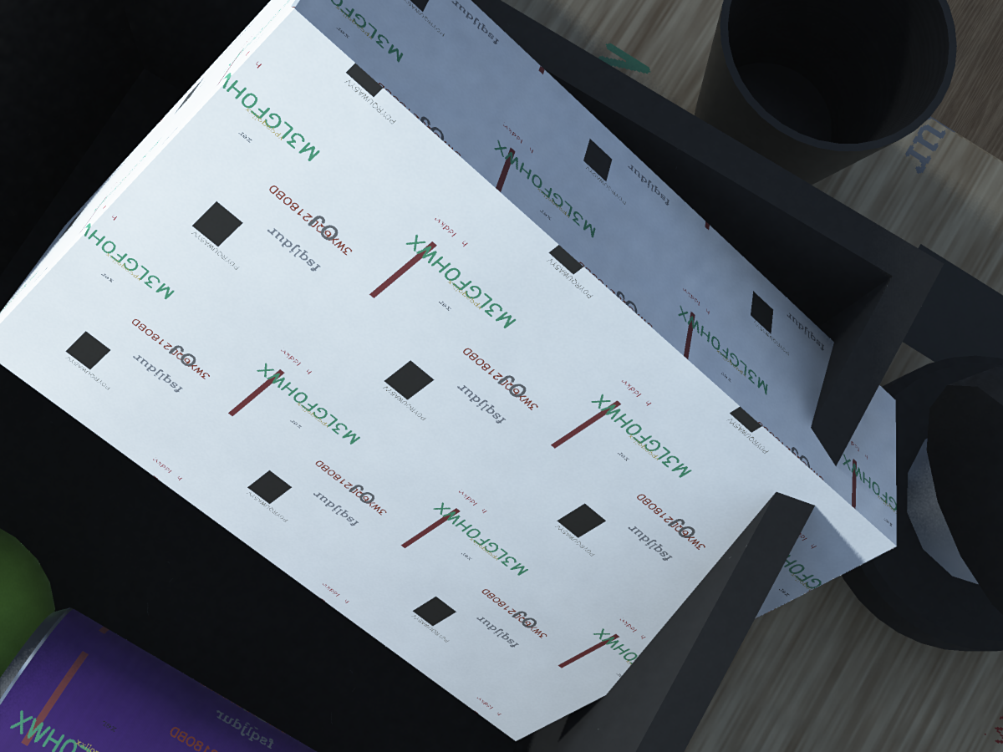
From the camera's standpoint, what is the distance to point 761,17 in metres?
0.62

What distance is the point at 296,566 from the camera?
465mm

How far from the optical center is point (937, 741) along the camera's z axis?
62.0cm

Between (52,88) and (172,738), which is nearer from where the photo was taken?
(172,738)

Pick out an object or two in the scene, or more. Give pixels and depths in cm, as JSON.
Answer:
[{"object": "box", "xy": [445, 353], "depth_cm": 39.8}]

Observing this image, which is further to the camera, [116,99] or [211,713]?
[116,99]

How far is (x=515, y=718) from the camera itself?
492 mm

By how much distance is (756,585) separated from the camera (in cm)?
40.1

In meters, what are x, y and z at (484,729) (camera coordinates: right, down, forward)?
(-0.007, 0.141, 0.598)

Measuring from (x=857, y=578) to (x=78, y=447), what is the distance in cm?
31.9

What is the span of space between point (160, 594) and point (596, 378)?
27.2cm

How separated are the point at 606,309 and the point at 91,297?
5.61 inches

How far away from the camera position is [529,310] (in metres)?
0.38

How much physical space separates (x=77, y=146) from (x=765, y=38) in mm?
293

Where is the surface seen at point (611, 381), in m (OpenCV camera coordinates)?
(0.029, 0.001, 0.392)

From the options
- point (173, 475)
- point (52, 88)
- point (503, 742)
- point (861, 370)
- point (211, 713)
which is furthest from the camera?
point (503, 742)

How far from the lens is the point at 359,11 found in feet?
1.18

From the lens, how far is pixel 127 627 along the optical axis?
0.59 metres
